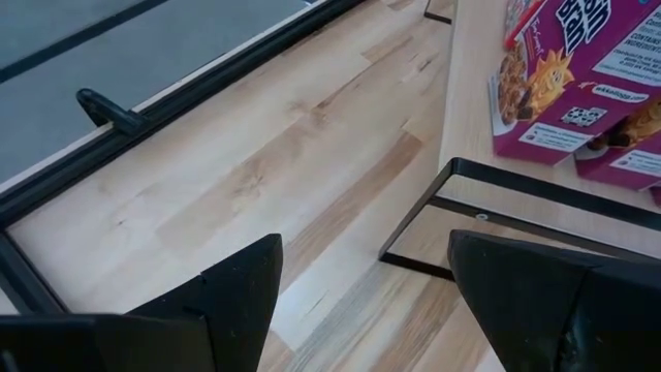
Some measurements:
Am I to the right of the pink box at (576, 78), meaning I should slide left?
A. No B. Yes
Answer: A
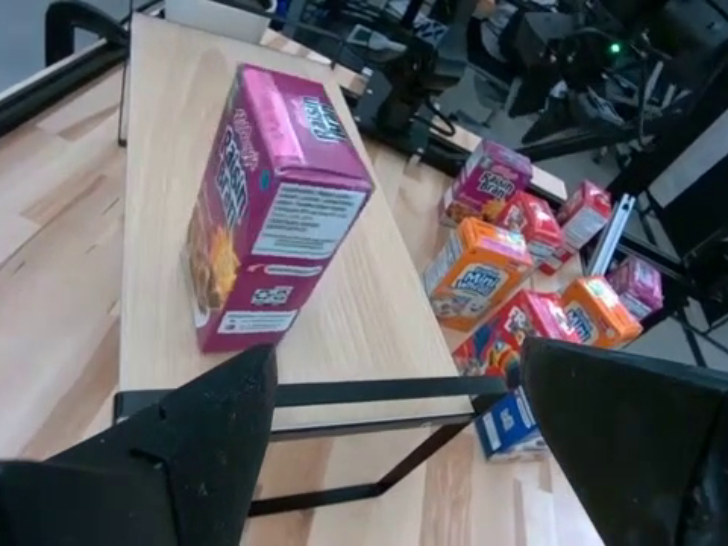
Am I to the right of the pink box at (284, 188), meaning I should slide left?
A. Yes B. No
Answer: A
